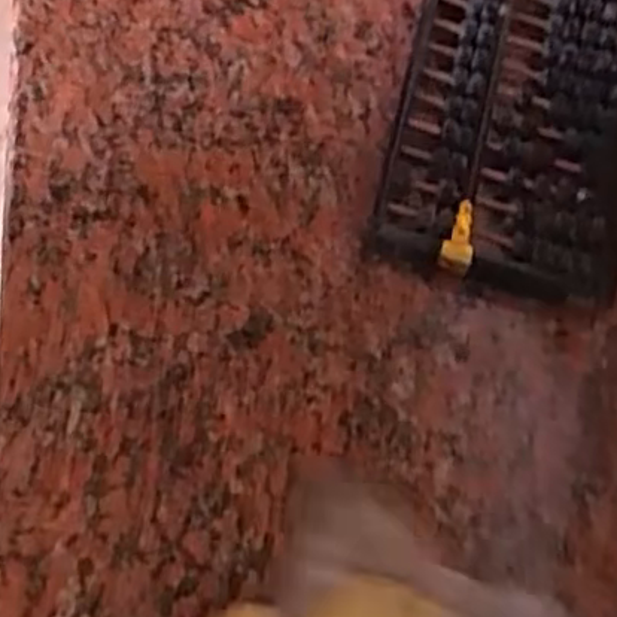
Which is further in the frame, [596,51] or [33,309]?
[596,51]

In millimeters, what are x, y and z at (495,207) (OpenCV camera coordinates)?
(105, -58, 531)

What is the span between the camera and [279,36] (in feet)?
1.919

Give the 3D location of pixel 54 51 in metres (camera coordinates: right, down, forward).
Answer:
(-0.168, -0.169, 0.575)

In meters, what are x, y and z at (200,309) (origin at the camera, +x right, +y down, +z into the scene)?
(-0.062, 0.000, 0.524)

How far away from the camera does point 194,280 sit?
529 millimetres

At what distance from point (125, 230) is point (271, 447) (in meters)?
0.154

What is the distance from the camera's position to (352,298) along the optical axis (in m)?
0.531

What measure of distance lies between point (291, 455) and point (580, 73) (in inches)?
11.44

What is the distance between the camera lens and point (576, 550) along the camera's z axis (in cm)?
49.8

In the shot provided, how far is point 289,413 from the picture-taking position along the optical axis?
51.1cm

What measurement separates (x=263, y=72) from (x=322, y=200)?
0.325 feet

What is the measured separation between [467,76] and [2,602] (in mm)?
396

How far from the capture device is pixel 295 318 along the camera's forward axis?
526 mm

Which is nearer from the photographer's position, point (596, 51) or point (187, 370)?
point (187, 370)

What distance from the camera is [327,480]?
0.500 metres

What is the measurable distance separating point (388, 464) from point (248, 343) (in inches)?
3.89

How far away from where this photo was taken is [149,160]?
0.553 metres

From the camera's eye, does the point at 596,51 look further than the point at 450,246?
Yes

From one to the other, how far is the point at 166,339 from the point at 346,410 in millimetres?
107

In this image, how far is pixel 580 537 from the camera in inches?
19.73
